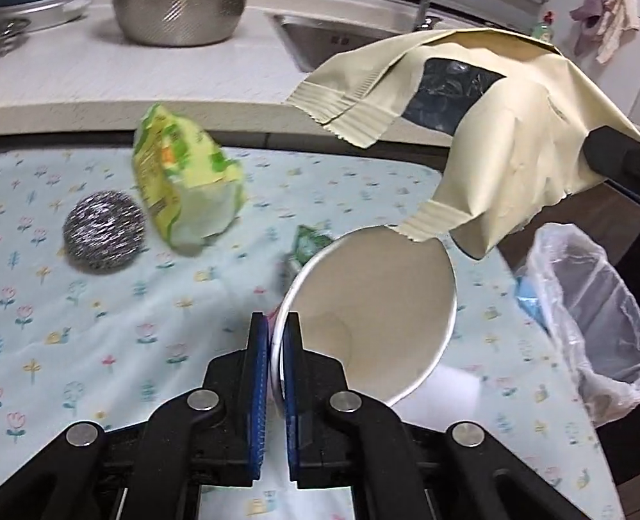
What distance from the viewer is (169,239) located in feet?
1.104

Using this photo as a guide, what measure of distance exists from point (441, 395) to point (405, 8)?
40.38 inches

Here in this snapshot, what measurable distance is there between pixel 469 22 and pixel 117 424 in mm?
1303

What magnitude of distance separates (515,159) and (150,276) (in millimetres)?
298

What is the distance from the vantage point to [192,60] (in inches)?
19.48

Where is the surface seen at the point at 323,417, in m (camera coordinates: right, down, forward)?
(0.001, 0.034, 0.080)

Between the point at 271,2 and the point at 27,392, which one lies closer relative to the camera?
the point at 27,392

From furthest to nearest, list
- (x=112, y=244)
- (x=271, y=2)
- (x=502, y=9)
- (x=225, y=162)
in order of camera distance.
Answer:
1. (x=502, y=9)
2. (x=271, y=2)
3. (x=225, y=162)
4. (x=112, y=244)

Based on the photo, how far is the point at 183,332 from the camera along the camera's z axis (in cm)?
28.6

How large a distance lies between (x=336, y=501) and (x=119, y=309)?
0.713ft

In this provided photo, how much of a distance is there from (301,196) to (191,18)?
1.127 ft

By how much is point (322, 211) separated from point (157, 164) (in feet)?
0.585

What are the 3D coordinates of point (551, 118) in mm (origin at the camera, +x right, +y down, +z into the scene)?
(84, -47, 116)

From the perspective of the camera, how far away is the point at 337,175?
0.479 metres

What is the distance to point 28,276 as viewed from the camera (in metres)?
0.280

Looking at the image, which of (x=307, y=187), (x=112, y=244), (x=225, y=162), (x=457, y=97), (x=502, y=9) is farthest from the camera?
(x=502, y=9)

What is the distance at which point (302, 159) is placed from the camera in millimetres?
487

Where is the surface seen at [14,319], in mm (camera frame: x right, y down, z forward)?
(-246, 57, 249)

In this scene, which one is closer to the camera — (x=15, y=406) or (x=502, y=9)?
(x=15, y=406)

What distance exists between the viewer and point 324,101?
115mm

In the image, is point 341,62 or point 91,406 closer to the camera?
point 341,62

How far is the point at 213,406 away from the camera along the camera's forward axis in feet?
0.252

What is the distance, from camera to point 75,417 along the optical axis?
21.7 centimetres
